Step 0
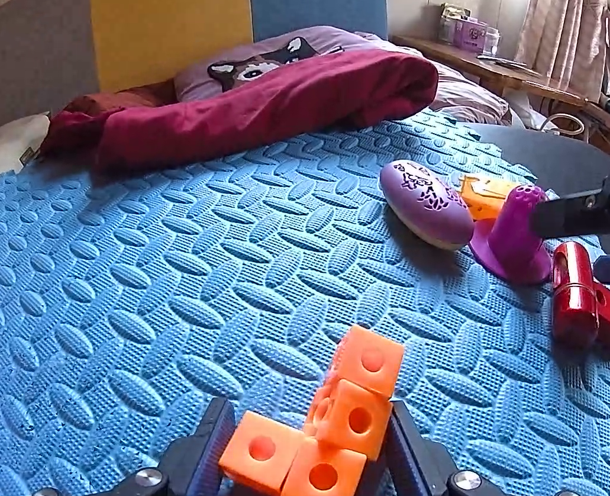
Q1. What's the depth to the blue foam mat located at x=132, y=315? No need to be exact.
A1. 156 mm

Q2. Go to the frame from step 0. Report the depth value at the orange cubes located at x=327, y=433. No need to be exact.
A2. 91 mm

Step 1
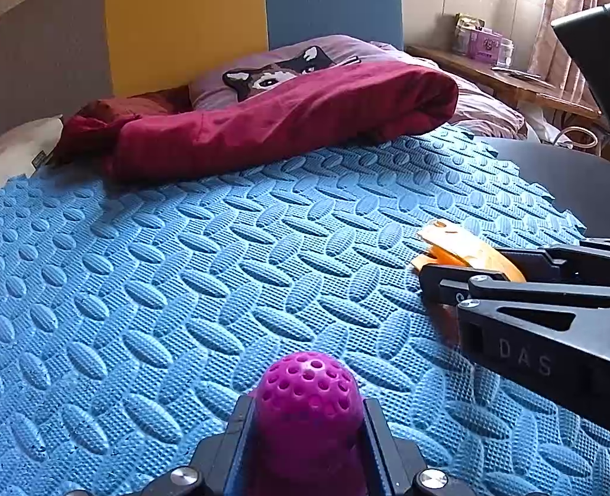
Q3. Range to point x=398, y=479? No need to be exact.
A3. 66 mm

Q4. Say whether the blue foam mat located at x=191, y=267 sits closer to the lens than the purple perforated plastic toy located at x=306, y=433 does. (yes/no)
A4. no

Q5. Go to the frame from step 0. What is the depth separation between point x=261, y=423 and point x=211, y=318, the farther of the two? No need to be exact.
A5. 58 mm

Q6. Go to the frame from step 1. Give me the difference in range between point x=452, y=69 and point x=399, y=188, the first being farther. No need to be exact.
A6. 690 mm

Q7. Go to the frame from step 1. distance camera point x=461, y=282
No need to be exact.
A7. 153 mm

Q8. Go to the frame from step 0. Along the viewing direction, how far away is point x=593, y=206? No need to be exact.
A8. 115 mm

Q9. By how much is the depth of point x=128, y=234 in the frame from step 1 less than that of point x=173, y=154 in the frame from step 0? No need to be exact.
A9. 45 mm

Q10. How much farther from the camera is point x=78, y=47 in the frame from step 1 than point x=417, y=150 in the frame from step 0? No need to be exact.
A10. 342 mm

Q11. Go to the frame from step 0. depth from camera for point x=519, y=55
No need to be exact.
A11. 1213 mm

